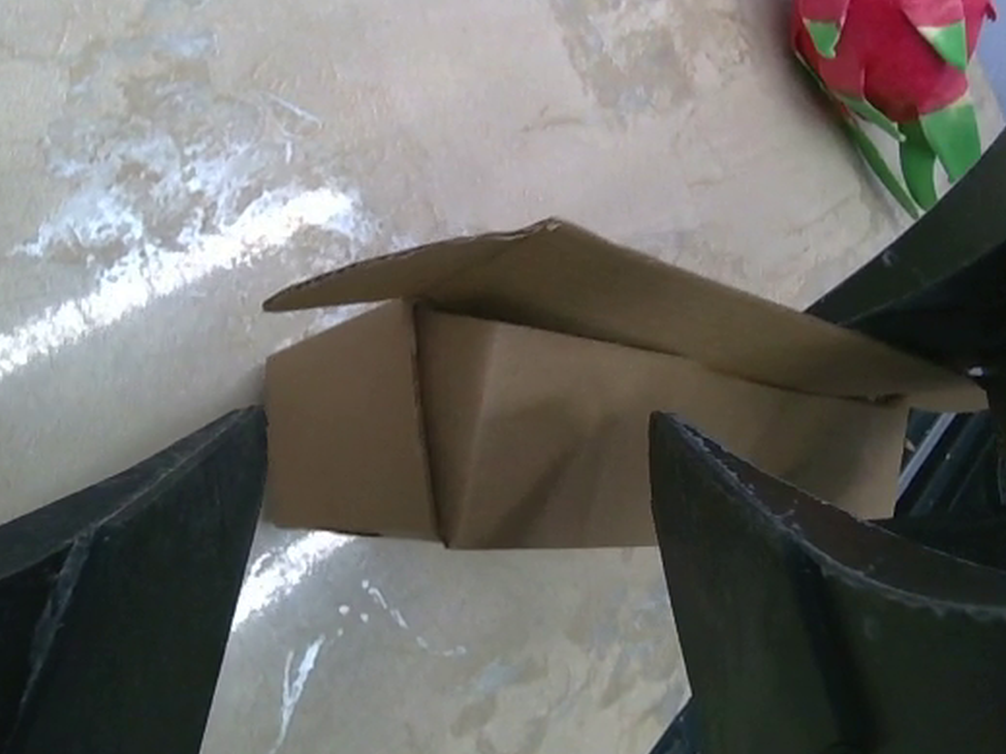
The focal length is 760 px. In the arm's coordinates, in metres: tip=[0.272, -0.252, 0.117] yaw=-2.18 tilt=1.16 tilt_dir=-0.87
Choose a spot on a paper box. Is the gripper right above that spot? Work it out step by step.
Paper box: pixel (470, 413)
Going straight down, the gripper lands at: (439, 432)
Gap right in the image ~ 0.003 m
Gap up in the image ~ 0.003 m
Image right, in the arm's axes = (cos(yaw), sin(yaw)) = (cos(-2.18), sin(-2.18)) = (-0.572, -0.820)
Image up, in the arm's axes = (-sin(yaw), cos(yaw)) = (0.820, -0.572)
Move = gap right * image right + gap up * image up = 0.003 * (-0.572, -0.820) + 0.003 * (0.820, -0.572) = (0.001, -0.004) m
Target = tip + move = (0.272, -0.252) + (0.001, -0.004) = (0.273, -0.256) m
Length of the move = sqrt(0.001**2 + (-0.004)**2) = 0.004 m
Lined up (within 0.02 m)? 0.004 < 0.02, so yes
